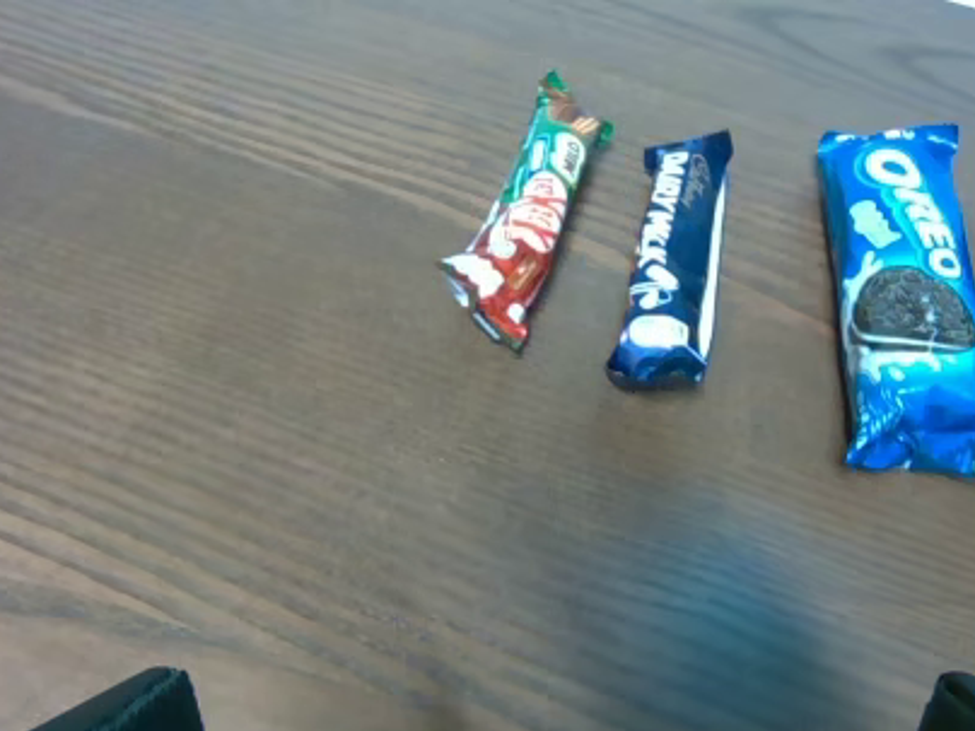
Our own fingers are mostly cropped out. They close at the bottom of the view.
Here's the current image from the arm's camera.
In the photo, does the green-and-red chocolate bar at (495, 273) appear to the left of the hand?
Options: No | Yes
Yes
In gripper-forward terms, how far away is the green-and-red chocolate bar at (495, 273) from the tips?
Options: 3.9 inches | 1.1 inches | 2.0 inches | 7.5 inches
7.5 inches
